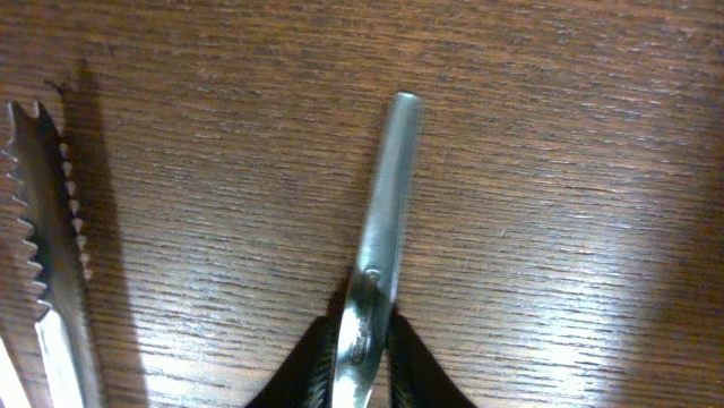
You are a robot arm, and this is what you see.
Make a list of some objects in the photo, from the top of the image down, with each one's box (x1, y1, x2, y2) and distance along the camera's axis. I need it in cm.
- silver metal rod: [331, 93, 422, 408]; 9.1 cm
- serrated metal blade: [6, 102, 105, 408]; 9.5 cm

